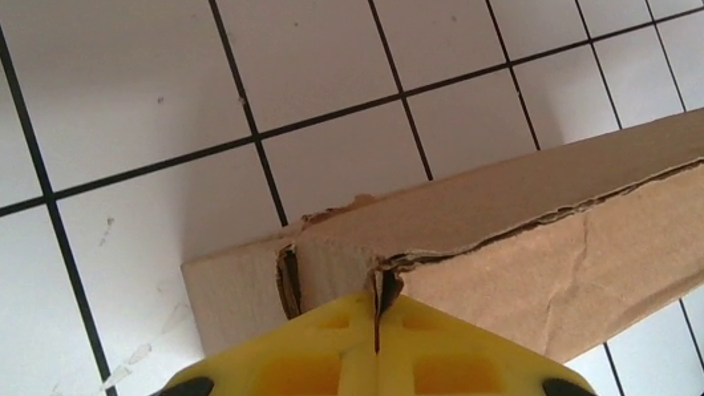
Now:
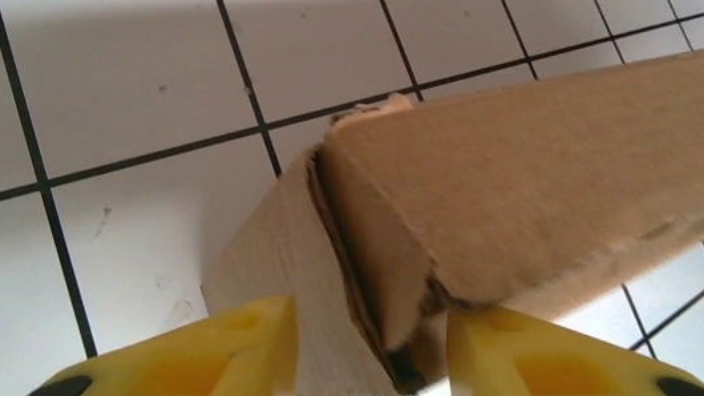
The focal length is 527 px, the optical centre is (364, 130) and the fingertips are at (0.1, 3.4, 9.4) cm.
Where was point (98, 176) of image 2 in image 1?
[101, 188]
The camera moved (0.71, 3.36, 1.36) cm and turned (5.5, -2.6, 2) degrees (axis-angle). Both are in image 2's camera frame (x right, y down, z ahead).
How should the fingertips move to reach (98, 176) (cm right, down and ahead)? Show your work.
In image 1: (101, 188)
Lens distortion: small
With the camera's turn undone = (101, 188) rotated by (-5.5, 2.6, -2) degrees = (129, 247)
Shift in y = 247 − 176 = 71 px
Pixels from centre = 247 − 130 = 117 px
Depth = (focal length × move down − pixels from centre × move ahead) ÷ shift = (527 × 3.36 − 117 × 1.36) ÷ 71 = (1770.72 − 159.12) ÷ 71 = 1611.6 ÷ 71 = 22.7 cm
Right of the camera = (x − centre x) × depth ÷ focal length = (98 − 364) × 22.7 ÷ 527 = -11.5 cm
Down from the camera = (y − centre y) × depth ÷ focal length = (176 − 130) × 22.7 ÷ 527 = 2.0 cm
Offset = (right, down, depth) − fingertips = (-11.5, 2.0, 22.7) − (0.1, 3.4, 9.4) = (-11.6, -1.4, 13.3) cm
Would closing now pinch that exact spot? no
